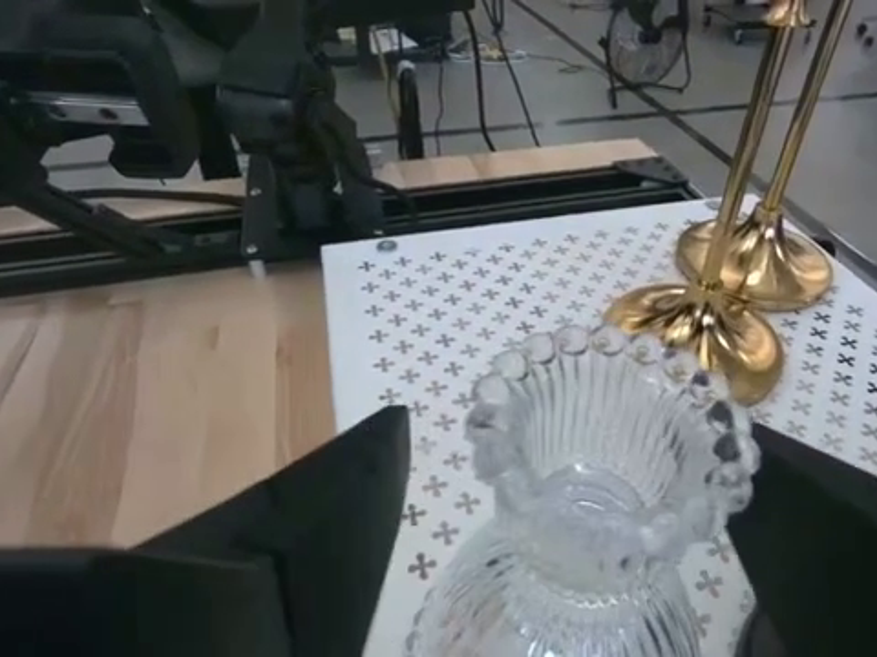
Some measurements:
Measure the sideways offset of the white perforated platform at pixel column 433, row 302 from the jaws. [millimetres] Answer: left by 40
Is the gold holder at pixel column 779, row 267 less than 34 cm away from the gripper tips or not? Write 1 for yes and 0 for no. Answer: 1
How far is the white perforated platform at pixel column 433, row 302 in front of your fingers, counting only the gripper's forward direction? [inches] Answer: 5.4
